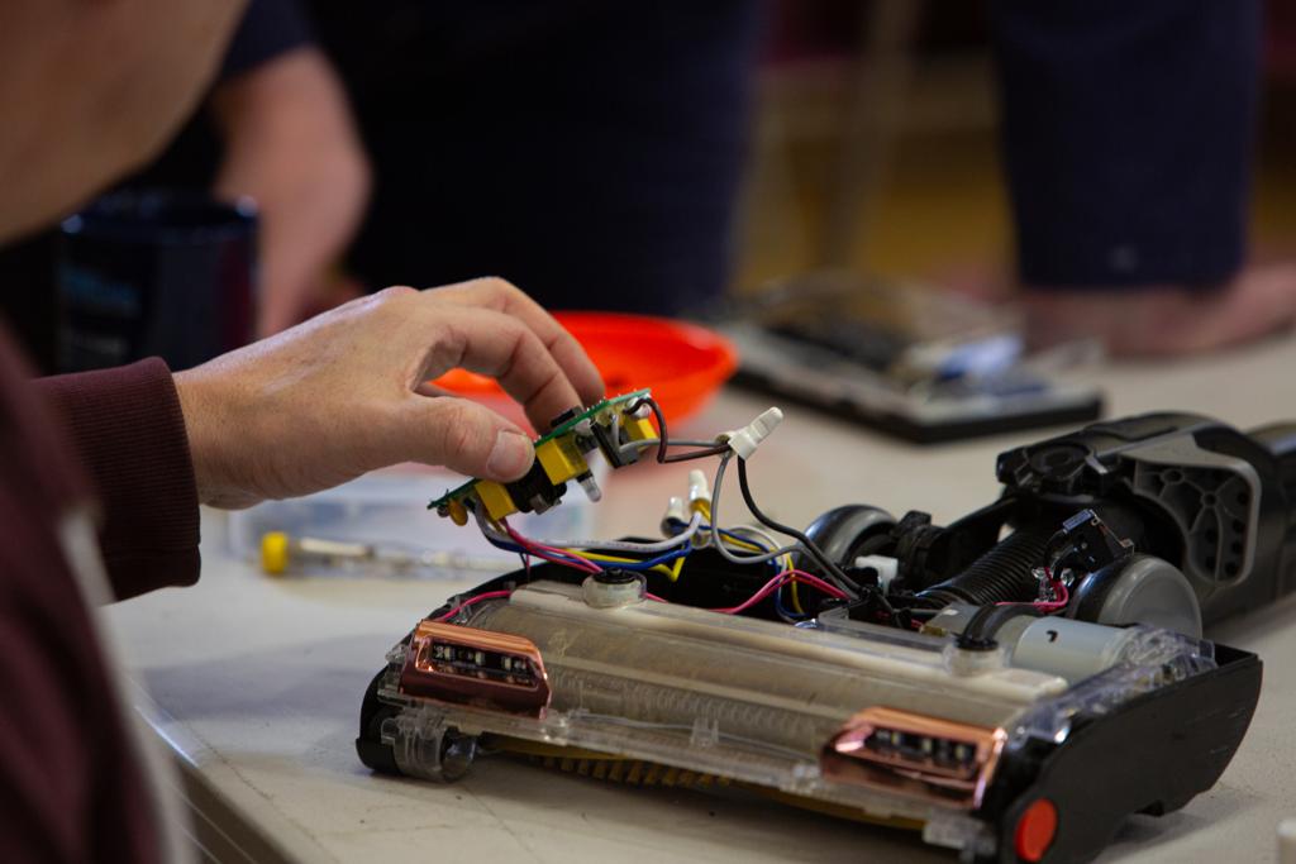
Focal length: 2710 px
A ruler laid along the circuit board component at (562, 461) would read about 0.09 metres.
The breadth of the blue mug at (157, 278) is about 0.10 metres.
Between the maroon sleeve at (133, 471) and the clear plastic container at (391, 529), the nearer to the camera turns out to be the maroon sleeve.
